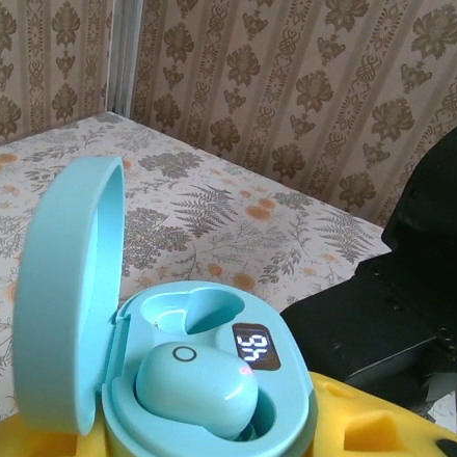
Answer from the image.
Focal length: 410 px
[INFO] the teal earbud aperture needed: 1.3 cm.
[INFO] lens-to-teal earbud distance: 6.4 cm.
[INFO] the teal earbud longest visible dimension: 2.1 cm.
